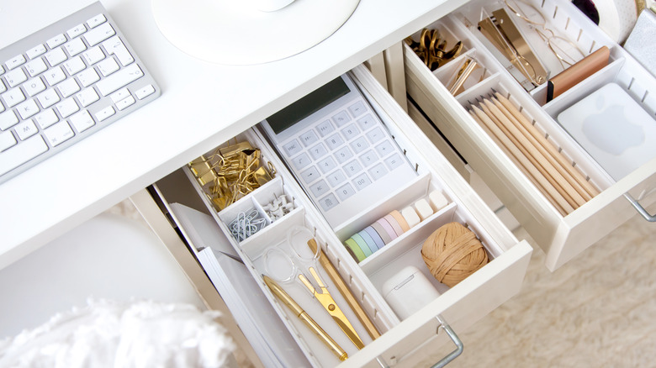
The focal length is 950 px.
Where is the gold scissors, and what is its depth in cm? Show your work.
Position in the image: (331, 307)
Edges: (301, 273), (362, 348)
Size in pixels = √((362 - 301)² + (348 - 273)²) = 97 px
Physical size ≈ 10.4 cm
Depth = focal length × physical size / size in pixels = 950 × 10.4 / 97 = 101.9 cm
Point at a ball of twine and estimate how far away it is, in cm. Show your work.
Position in the image: (453, 254)
Edges: (421, 253), (487, 254)
Size in pixels = √((487 - 421)² + (254 - 253)²) = 66 px
Physical size ≈ 6.8 cm
Depth = focal length × physical size / size in pixels = 950 × 6.8 / 66 = 97.9 cm
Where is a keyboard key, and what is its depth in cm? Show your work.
Position in the image: (119, 79)
Edges: (98, 90), (140, 69)
Size in pixels = √((140 - 98)² + (90 - 69)²) = 47 px
Physical size ≈ 4.6 cm
Depth = focal length × physical size / size in pixels = 950 × 4.6 / 47 = 93.0 cm
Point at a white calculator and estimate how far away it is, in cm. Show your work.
Position in the image: (338, 149)
Edges: (298, 101), (380, 200)
Size in pixels = √((380 - 298)² + (200 - 101)²) = 129 px
Physical size ≈ 14.6 cm
Depth = focal length × physical size / size in pixels = 950 × 14.6 / 129 = 107.5 cm
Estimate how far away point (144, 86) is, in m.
0.937
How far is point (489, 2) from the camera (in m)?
1.169
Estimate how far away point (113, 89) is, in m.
0.935
